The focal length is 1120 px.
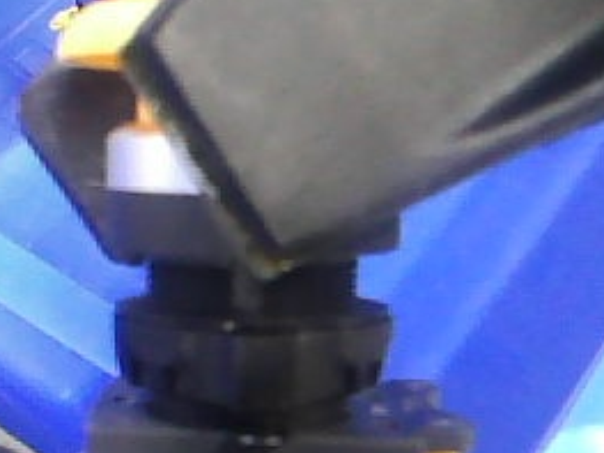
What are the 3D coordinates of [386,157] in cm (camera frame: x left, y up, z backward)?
(-0.6, 0.5, -8.1)

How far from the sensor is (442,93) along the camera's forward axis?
82mm

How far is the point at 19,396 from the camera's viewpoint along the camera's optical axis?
27.4cm

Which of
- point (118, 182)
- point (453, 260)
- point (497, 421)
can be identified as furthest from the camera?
point (453, 260)

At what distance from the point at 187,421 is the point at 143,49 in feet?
0.135

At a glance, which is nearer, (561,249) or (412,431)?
(412,431)

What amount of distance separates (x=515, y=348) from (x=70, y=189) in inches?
14.27

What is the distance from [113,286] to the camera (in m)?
0.450

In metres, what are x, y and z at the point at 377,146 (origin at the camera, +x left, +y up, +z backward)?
(-0.005, 0.006, -0.080)

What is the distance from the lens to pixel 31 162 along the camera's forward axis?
483 mm

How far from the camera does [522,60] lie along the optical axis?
8.5 cm

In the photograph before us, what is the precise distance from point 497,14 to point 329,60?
1.3cm

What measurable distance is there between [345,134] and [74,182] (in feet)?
0.131

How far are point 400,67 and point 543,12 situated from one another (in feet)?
0.042

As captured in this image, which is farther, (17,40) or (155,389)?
(17,40)

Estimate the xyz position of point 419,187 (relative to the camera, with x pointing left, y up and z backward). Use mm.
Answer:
(-8, 3, -82)

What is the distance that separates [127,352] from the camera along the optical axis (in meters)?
0.109

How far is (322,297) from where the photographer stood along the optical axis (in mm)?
107

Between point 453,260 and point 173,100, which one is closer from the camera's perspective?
point 173,100

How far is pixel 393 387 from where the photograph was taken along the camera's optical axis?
0.120 meters

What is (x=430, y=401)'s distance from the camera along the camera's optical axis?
0.118 meters

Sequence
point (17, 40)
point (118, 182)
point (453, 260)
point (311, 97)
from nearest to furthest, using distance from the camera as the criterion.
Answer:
point (311, 97) < point (118, 182) < point (453, 260) < point (17, 40)
